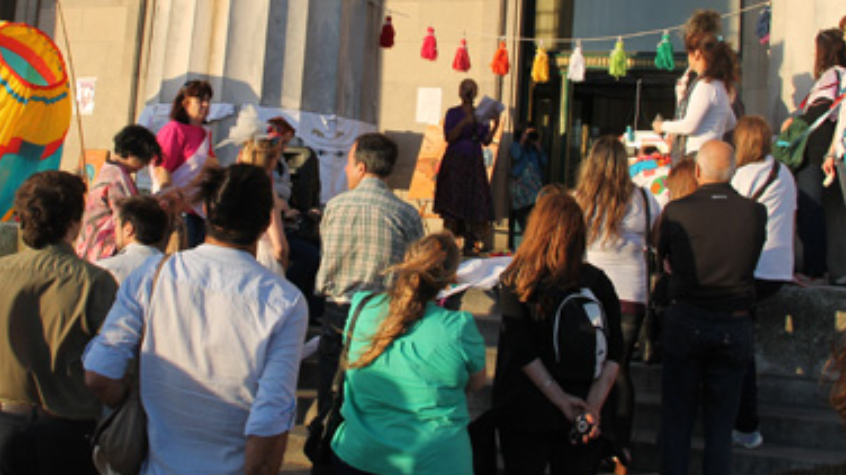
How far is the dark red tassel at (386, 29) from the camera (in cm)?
1126.6
